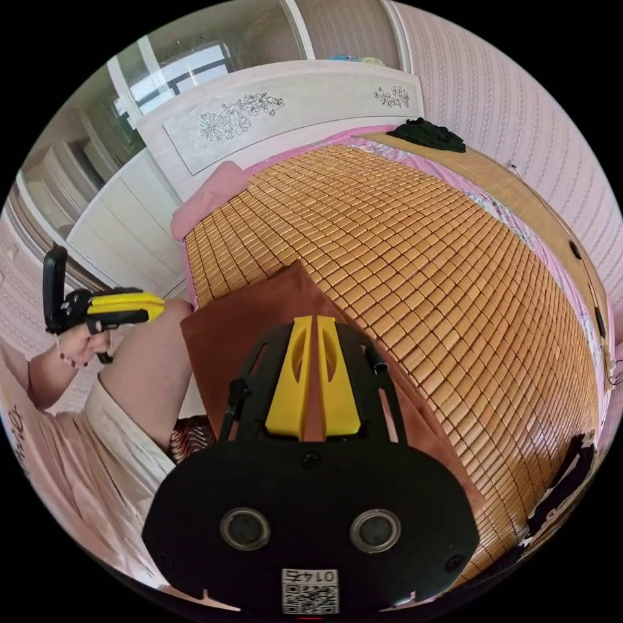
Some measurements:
greater camera distance (point [462, 249], point [178, 213]):
Point [178, 213]
camera depth of point [462, 302]:
300 mm
point [283, 472] camera range:
41 mm
true distance point [283, 472] to point [462, 249]:
540 mm
point [391, 241] distance from lens:
382 mm
estimated depth of point [293, 246]:
419 mm
